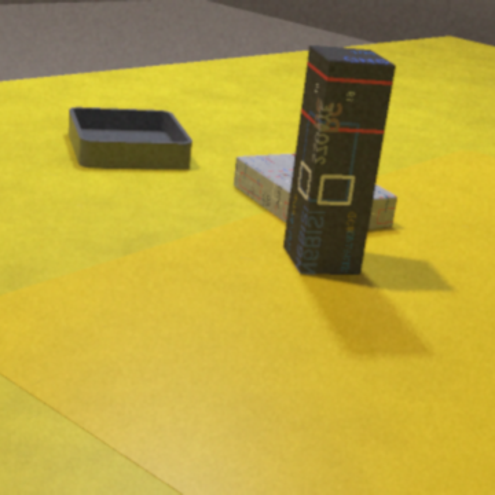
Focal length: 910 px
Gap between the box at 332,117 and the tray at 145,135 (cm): 16.0
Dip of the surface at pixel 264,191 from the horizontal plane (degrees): 90
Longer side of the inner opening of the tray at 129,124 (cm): 9.2
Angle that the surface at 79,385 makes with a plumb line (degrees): 90
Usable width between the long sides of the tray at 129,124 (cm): 8.2
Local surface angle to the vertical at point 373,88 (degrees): 0
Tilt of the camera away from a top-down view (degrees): 67
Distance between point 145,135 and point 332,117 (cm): 30.1
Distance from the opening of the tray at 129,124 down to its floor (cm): 1.9
